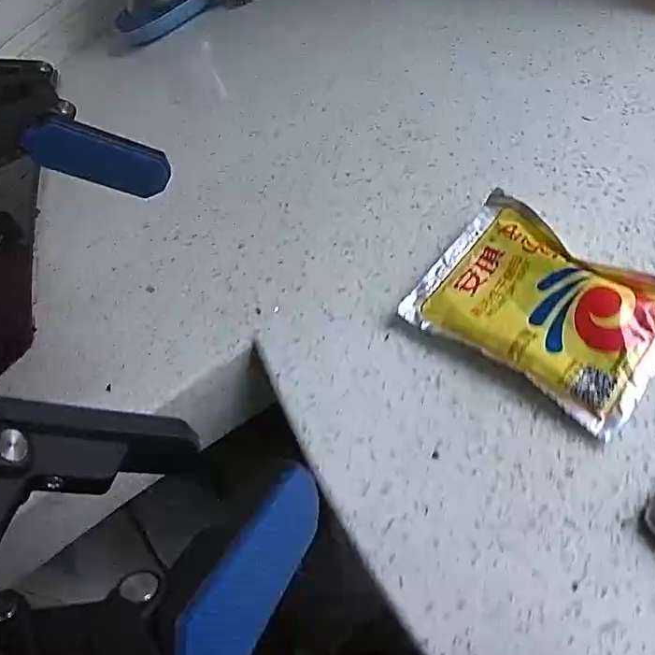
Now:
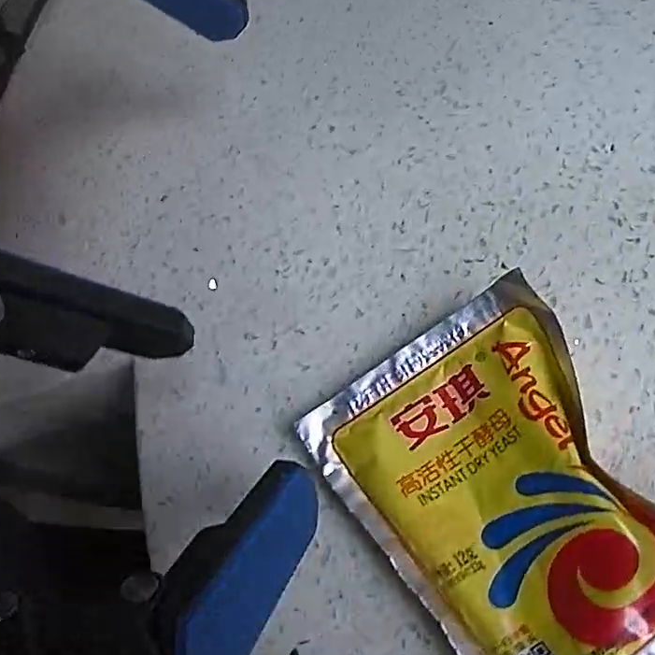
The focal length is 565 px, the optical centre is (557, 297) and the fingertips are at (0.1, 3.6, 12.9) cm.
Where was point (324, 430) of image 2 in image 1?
[415, 307]
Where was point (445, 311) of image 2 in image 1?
[462, 229]
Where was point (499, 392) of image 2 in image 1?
[510, 249]
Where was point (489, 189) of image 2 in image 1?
[460, 172]
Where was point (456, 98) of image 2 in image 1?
[420, 136]
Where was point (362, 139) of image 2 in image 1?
[371, 173]
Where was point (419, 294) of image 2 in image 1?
[442, 232]
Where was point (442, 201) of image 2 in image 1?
[436, 186]
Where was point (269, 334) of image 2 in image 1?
[355, 283]
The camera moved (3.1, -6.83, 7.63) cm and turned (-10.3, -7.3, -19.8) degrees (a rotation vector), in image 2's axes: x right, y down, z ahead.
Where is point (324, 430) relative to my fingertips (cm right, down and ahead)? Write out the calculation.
Same point in image 1: (415, 307)
Lens distortion: significant, but it mostly cancels in the depth
Corrected for the turn = (415, 307) rotated by (10.3, 7.3, 19.8) degrees = (509, 171)
Shift in y = 171 − 430 = -259 px
Pixels from centre = 171 − 297 = -126 px
Depth = (focal length × move down − pixels from centre × move ahead) / shift = (565 × (-6.83) − (-126) × 7.63) / (-259) = (-3858.95 − (-961.38)) / (-259) = -2897.57 / (-259) = 11.2 cm
Right of the camera ≈ -5.0 cm
Down from the camera ≈ 2.9 cm
Offset = (right, down, depth) − fingertips = (-5.0, 2.9, 11.2) − (0.1, 3.6, 12.9) = (-5.1, -0.7, -1.7) cm
Is that point where the fingertips would close? no
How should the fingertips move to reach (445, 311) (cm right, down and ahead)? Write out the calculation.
Same point in image 1: (462, 229)
Lens distortion: small
Corrected for the turn = (462, 229) rotated by (10.3, 7.3, 19.8) degrees = (578, 109)
Shift in y = 109 − 311 = -202 px
Pixels from centre = 109 − 297 = -188 px
Depth = (focal length × move down − pixels from centre × move ahead) / shift = (565 × (-6.83) − (-188) × 7.63) / (-202) = (-3858.95 − (-1434.44)) / (-202) = -2424.51 / (-202) = 12.0 cm
Right of the camera = (x − centre x) × depth / focal length = (445 − 557) × 12.0 / 565 = -2.4 cm
Down from the camera = (y − centre y) × depth / focal length = (311 − 297) × 12.0 / 565 = 0.3 cm
Offset = (right, down, depth) − fingertips = (-2.4, 0.3, 12.0) − (0.1, 3.6, 12.9) = (-2.5, -3.3, -0.9) cm
Is that point where the fingertips would close? no
